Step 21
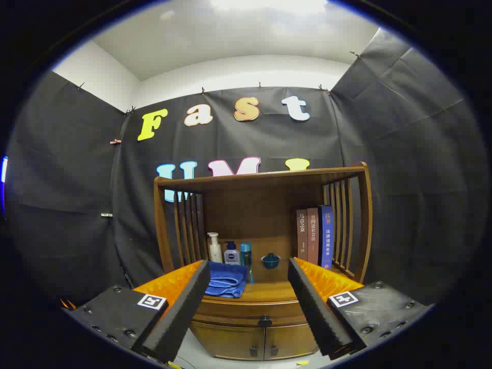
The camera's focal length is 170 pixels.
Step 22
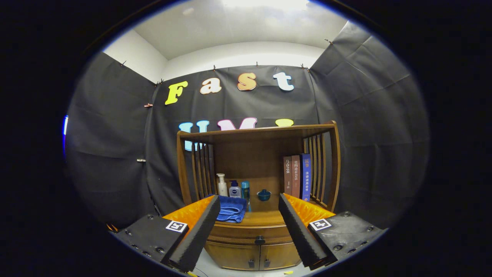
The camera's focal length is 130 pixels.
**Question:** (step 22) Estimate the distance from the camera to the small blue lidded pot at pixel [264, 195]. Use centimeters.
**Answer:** The depth is 58.5 cm.

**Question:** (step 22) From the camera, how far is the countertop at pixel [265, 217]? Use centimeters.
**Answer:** That's 41.4 cm.

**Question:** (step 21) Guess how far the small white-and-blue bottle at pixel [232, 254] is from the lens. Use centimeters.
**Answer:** That's 59.4 cm.

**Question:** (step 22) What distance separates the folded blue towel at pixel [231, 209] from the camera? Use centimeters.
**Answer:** 41.6 cm, roughly.

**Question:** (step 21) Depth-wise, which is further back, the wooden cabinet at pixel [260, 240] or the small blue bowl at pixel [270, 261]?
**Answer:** The wooden cabinet is farther.

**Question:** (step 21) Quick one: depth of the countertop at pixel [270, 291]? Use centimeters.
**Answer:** 39.3 cm from the camera.

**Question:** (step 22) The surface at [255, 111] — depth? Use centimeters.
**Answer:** It's about 120.9 cm away.

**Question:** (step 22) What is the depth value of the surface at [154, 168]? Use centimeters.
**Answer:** The camera is 105.3 cm from the surface at [154, 168].

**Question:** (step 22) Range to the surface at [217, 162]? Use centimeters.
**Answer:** I'd say 74.3 cm.

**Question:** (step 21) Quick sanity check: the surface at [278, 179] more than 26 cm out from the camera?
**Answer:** Yes

